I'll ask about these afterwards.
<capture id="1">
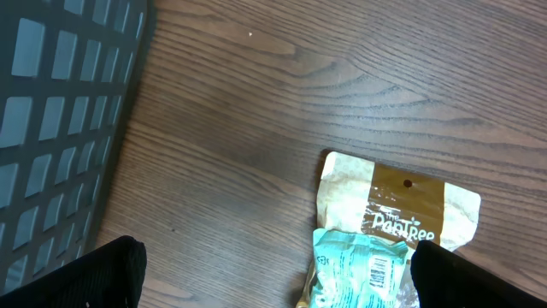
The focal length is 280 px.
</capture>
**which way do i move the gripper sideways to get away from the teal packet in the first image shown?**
left

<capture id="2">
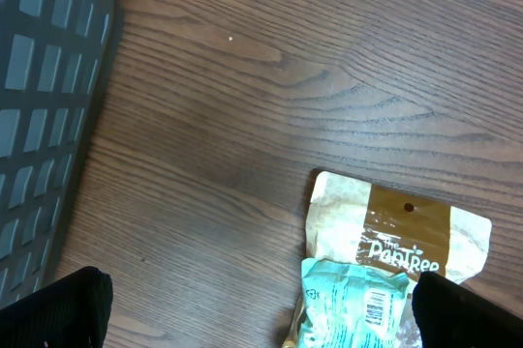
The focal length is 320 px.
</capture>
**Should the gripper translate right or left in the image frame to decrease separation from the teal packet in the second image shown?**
right

